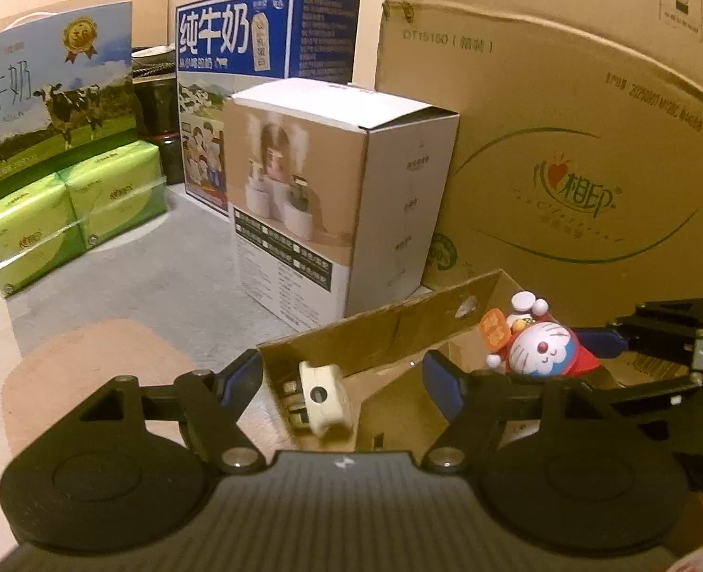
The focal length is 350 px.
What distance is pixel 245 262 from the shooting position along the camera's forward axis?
299mm

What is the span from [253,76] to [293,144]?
0.519 ft

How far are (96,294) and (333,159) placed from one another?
286 mm

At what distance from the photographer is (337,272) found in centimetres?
22.8

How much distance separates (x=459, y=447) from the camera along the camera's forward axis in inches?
2.53

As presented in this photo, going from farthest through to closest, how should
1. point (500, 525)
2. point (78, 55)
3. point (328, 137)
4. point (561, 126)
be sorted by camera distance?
point (78, 55) → point (561, 126) → point (328, 137) → point (500, 525)

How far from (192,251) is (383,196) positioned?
0.25m

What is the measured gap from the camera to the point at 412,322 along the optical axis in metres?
0.26

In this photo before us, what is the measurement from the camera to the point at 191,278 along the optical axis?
332mm

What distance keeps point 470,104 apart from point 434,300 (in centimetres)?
15.9

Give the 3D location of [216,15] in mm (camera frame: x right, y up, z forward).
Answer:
(-143, 285, 271)

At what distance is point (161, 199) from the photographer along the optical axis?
0.41 meters

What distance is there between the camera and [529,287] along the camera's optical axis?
29.2 centimetres

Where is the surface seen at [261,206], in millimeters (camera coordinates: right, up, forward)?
(-66, 58, 247)

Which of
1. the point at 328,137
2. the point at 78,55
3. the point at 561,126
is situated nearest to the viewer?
the point at 328,137

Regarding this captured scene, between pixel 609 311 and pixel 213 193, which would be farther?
pixel 213 193

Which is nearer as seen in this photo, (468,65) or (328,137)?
(328,137)

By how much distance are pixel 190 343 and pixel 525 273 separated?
296mm

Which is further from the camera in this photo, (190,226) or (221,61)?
(190,226)

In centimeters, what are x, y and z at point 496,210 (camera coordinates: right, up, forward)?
(12.3, 6.3, 27.7)

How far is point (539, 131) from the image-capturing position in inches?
8.71

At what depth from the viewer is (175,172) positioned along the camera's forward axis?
1.528 ft

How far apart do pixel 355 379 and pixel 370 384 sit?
0.01 meters
